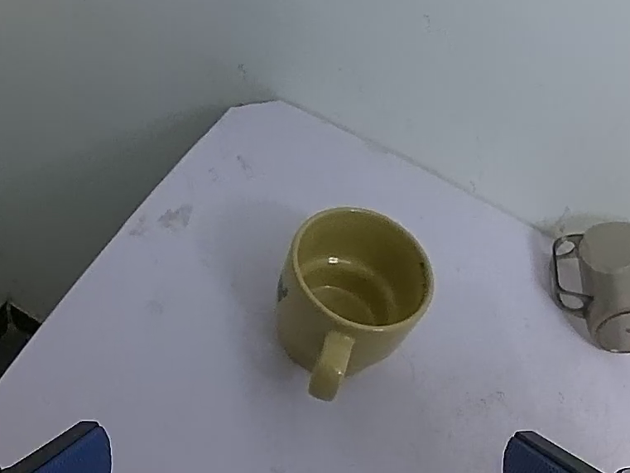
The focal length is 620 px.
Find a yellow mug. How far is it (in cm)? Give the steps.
Pixel: (353, 284)
Edges: (279, 340), (412, 237)
Span in pixels = √((412 − 279)² + (340 − 237)²) = 168 px
Actual span ≈ 10.2 cm
Depth = focal length × actual span ÷ span in pixels = 620 × 10.2 ÷ 168 = 37.6 cm
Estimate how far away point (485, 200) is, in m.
0.53
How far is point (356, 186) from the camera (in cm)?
49.8
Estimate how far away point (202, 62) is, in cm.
54.0
